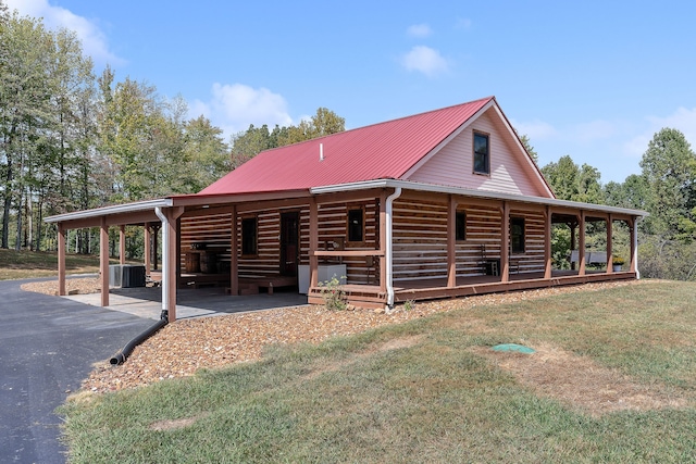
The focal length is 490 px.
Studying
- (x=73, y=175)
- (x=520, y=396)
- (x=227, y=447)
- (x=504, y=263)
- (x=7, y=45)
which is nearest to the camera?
(x=227, y=447)

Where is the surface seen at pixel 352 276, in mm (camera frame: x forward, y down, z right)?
(12938, 1167, 128)

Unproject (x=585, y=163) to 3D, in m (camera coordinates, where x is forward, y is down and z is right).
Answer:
(31.19, -4.32, 14.99)

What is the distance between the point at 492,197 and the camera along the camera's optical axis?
1209 cm

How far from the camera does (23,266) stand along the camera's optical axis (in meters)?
24.9

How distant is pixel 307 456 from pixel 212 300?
29.9 feet

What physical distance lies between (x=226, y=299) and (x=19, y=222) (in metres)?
26.8

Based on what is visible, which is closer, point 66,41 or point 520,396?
point 520,396

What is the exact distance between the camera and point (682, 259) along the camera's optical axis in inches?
950

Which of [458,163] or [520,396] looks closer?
[520,396]

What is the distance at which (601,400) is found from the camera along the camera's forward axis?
185 inches

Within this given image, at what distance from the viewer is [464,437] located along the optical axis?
152 inches

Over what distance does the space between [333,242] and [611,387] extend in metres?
8.86

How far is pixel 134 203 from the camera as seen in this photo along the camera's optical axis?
9.59m

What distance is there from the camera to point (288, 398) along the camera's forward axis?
487 centimetres

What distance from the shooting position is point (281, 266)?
15.4 meters

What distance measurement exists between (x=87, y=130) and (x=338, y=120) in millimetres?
17156

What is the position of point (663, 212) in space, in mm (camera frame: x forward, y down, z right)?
(37031, -1467, 23670)

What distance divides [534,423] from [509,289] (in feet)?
30.4

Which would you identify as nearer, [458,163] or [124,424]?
[124,424]

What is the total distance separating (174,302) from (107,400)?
4154 millimetres

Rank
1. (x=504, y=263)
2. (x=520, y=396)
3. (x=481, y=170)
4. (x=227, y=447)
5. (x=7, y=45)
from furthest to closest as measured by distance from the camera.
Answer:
1. (x=7, y=45)
2. (x=481, y=170)
3. (x=504, y=263)
4. (x=520, y=396)
5. (x=227, y=447)

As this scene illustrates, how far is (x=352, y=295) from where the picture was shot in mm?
10562
